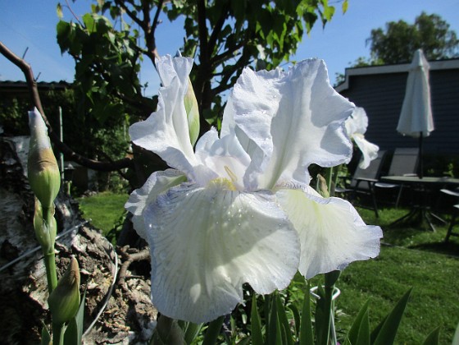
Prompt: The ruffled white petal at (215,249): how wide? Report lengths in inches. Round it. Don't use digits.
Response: three inches

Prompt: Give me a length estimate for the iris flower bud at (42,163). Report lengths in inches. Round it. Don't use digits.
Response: two inches

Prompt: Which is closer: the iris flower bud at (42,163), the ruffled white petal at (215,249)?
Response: the ruffled white petal

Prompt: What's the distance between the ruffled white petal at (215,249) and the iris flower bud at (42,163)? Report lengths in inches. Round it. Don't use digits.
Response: five inches

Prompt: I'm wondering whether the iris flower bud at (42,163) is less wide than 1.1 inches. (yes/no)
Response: yes

